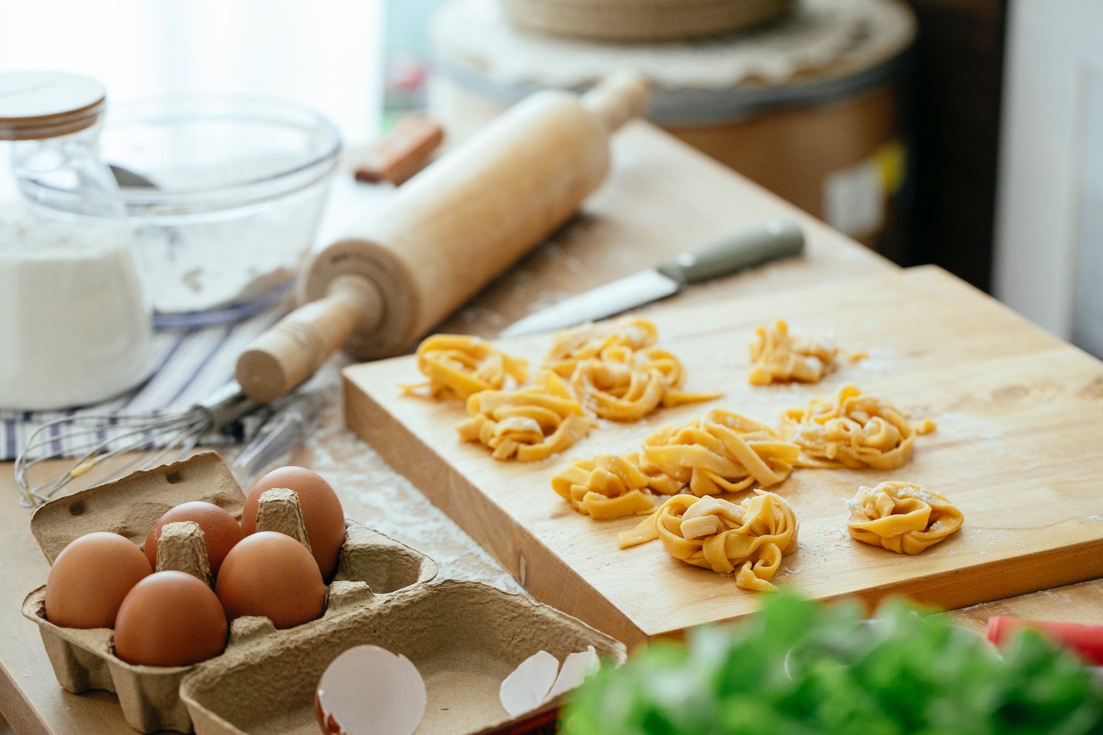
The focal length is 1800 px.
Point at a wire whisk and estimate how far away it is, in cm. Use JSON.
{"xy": [121, 440], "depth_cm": 95.5}
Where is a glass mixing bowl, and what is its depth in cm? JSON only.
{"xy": [219, 199], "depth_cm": 103.8}
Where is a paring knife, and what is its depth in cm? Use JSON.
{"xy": [670, 277], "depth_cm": 111.7}
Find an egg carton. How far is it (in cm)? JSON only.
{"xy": [300, 654], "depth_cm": 75.5}
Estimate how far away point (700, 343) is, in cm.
101.5
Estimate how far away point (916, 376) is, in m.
0.98
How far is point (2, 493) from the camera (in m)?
0.92
